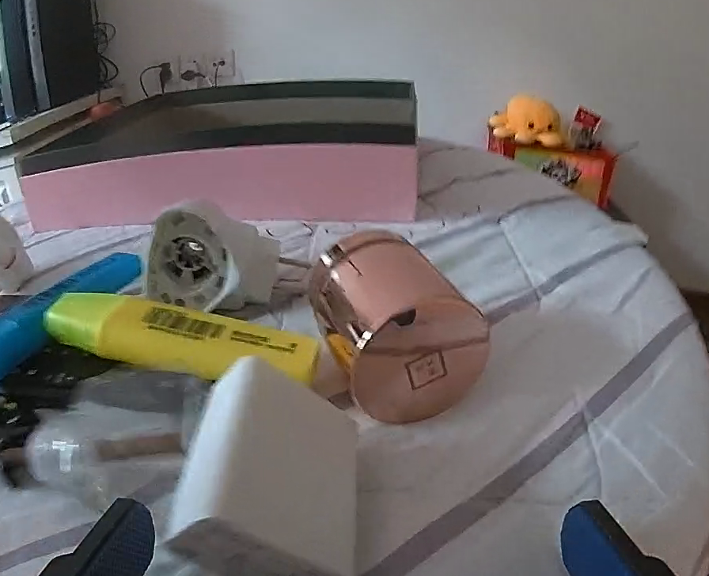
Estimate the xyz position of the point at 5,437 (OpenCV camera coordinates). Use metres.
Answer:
(-0.119, 0.045, 0.129)

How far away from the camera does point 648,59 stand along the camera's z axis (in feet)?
3.794

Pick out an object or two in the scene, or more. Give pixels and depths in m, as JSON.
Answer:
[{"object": "yellow plush toy", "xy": [527, 118], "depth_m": 1.128}, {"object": "rose-gold canister", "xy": [404, 331], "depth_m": 0.138}, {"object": "colourful box", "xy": [570, 169], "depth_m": 1.158}, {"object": "white charger block", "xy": [270, 482], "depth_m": 0.092}]

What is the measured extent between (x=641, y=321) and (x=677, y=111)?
1469 mm

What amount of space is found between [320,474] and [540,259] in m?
0.185

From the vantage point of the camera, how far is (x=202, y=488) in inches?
3.34

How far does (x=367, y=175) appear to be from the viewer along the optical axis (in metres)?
0.275

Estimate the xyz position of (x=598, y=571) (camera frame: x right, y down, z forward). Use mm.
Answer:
(51, 56, 79)

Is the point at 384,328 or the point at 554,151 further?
the point at 554,151

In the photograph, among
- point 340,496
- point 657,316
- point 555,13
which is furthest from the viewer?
point 555,13

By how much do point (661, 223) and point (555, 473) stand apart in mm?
1631

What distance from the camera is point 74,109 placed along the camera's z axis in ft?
3.554

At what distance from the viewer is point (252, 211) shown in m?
0.292

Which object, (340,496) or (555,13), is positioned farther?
(555,13)

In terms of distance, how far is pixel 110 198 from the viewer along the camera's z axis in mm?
296

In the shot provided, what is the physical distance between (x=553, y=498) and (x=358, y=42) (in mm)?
1343

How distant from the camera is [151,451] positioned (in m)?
0.125

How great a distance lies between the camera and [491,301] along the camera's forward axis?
8.18 inches
